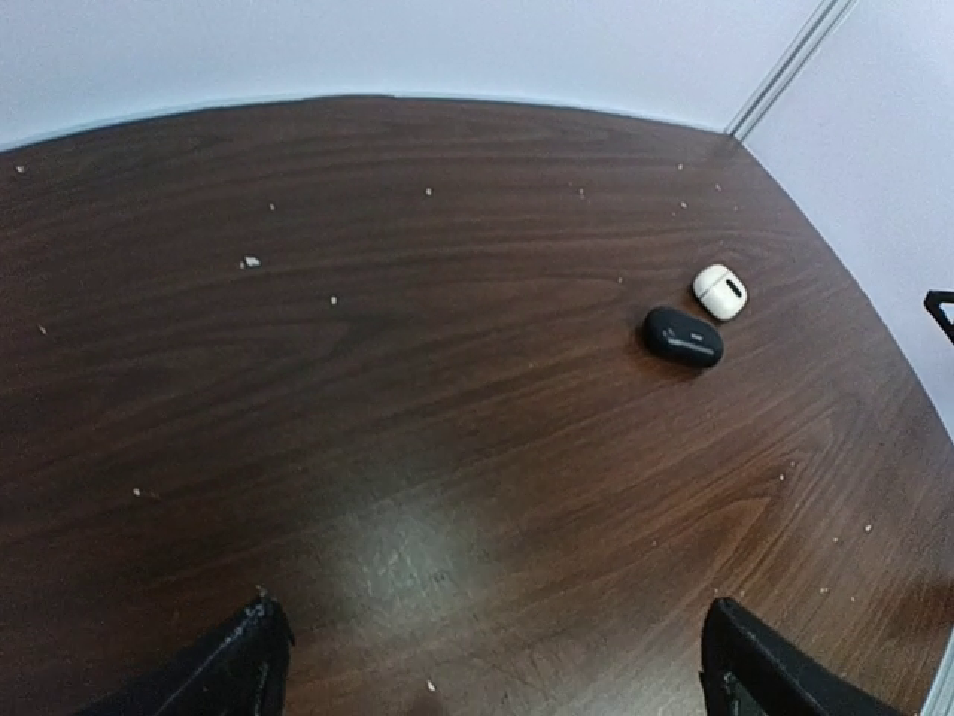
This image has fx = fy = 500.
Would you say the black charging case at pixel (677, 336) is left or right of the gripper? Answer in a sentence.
To reach the black charging case at pixel (677, 336), the hand has to go right.

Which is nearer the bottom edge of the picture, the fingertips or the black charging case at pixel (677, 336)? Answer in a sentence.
The fingertips are nearer the bottom of the picture than the black charging case at pixel (677, 336).

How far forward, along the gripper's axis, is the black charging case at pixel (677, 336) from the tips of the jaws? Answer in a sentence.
In the pointing direction, the distance still to close between the jaws and the black charging case at pixel (677, 336) is 24.2 cm.

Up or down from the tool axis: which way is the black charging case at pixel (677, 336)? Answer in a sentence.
In the end effector's frame, pointing straight at the black charging case at pixel (677, 336) requires the gripper to move down.

